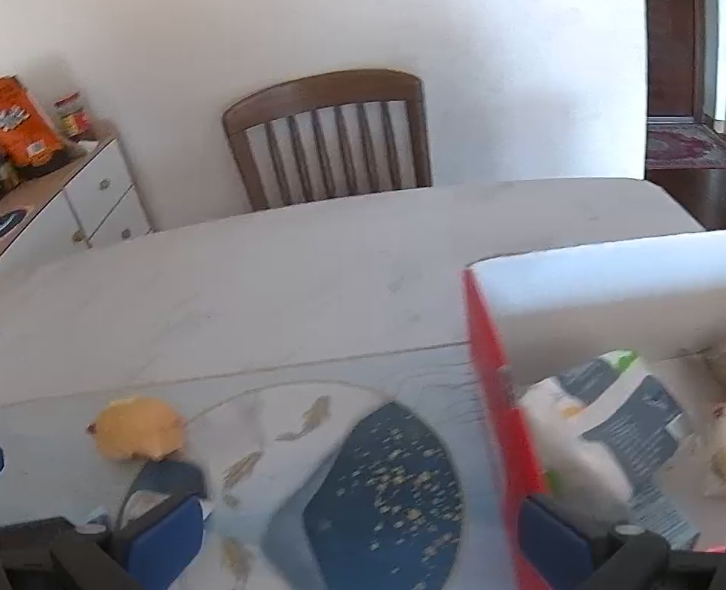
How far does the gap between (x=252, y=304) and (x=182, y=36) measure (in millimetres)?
894

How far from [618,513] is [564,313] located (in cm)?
14.5

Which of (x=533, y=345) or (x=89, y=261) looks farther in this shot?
(x=89, y=261)

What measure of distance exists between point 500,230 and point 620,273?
24.2 cm

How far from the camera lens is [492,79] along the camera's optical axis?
120.0cm

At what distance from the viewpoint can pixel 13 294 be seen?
698 millimetres

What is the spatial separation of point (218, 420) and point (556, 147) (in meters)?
1.134

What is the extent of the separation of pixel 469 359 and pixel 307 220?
313mm

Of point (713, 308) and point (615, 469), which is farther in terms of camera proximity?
point (713, 308)

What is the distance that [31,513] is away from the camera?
1.219 feet

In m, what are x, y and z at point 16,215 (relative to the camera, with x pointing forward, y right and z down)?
(0.900, -0.636, -0.168)

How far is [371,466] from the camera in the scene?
0.362 m

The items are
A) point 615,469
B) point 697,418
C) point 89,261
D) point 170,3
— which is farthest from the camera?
point 170,3

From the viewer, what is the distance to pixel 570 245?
1.755 ft

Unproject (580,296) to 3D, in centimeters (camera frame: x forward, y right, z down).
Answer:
(34.9, 14.1, -0.2)

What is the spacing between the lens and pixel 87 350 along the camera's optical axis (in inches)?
21.28

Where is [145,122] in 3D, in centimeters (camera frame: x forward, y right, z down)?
(125.1, -51.8, -42.9)

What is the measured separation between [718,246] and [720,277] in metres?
0.026

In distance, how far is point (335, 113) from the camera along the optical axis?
123.9 centimetres

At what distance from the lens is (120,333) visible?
551 mm

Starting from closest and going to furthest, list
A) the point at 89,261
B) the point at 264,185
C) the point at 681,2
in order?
the point at 89,261, the point at 264,185, the point at 681,2

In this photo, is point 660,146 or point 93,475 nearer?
point 93,475

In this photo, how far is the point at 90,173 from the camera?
3.677 ft
